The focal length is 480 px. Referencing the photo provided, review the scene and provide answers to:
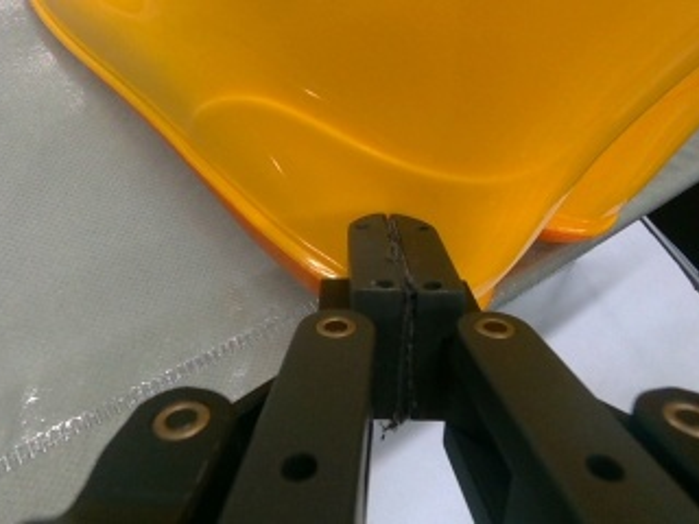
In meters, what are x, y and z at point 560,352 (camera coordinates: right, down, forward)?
(0.166, 0.071, 0.369)

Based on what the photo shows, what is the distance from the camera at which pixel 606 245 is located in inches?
17.06

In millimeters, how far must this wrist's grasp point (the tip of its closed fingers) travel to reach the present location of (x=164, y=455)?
65

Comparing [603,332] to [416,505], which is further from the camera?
[603,332]

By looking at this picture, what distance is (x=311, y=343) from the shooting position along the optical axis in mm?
75

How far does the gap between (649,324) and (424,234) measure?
0.381 metres

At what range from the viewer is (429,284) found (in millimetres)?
90

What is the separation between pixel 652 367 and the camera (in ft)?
1.280

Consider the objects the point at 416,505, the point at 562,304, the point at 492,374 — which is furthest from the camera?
the point at 562,304

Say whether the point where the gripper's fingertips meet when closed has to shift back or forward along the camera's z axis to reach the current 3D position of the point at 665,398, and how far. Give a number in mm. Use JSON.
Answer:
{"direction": "back", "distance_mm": 45}

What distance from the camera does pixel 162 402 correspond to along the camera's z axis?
6.5 cm

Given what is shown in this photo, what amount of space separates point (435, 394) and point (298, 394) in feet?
0.117

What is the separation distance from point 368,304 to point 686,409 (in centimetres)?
5.1

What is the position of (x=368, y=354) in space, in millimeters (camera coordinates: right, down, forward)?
(3, 14, 72)

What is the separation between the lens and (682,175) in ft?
0.658

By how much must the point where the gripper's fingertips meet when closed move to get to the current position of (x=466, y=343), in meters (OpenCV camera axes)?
(0.012, 0.017, -0.033)

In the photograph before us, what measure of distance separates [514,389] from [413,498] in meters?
0.266

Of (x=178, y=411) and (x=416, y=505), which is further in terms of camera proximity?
(x=416, y=505)

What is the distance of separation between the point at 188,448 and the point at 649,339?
446 mm

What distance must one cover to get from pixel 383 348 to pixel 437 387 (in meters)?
0.013

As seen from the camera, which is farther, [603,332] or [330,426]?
[603,332]

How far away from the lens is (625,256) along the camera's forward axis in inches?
17.11

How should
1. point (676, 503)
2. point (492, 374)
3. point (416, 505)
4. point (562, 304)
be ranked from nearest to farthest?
point (676, 503), point (492, 374), point (416, 505), point (562, 304)

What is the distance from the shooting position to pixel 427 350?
0.290 ft

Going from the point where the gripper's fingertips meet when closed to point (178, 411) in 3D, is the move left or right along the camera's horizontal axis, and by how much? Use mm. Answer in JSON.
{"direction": "left", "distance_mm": 30}

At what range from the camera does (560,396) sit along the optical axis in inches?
2.45

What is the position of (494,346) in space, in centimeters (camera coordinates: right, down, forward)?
(2.3, 1.3, 7.3)
